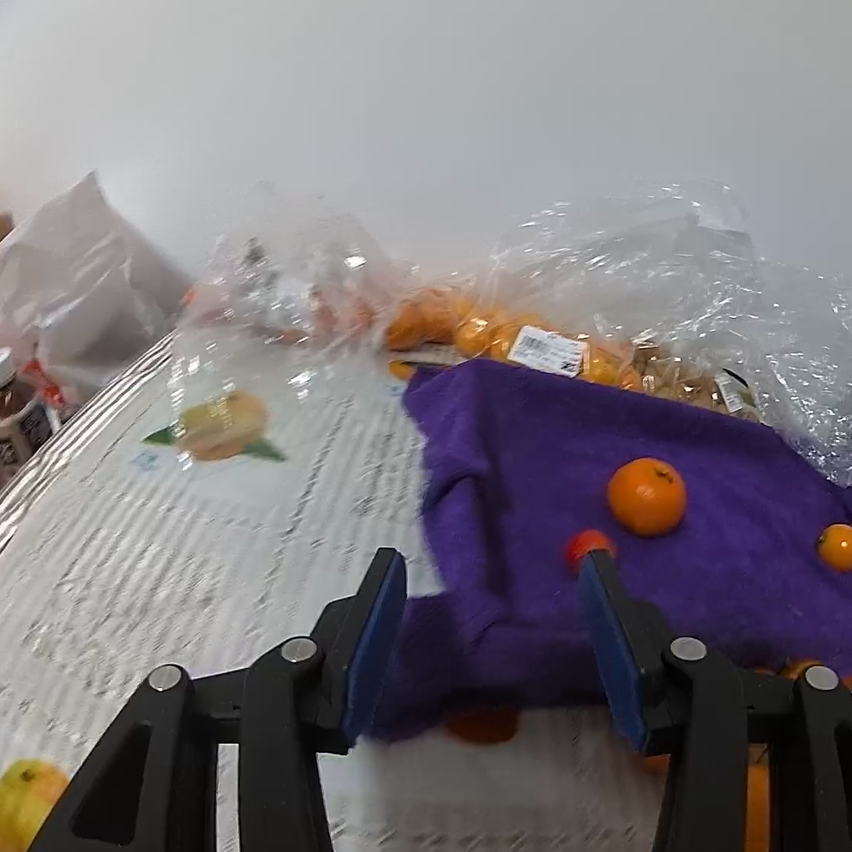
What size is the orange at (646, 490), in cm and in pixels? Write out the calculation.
Real size ≈ 4.1 cm
Endpoints: (646, 457), (646, 536)
Size in the image = 536 - 457 = 79 px
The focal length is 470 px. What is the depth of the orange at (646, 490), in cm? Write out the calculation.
Distance = focal length * real size / size in the image = 470 * 4.1 / 79 = 24.4 cm
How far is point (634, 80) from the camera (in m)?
0.33
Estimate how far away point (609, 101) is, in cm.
34.5
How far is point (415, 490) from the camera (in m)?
0.24
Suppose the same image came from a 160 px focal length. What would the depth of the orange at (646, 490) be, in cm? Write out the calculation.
Distance = focal length * real size / size in the image = 160 * 4.1 / 79 = 8.3 cm
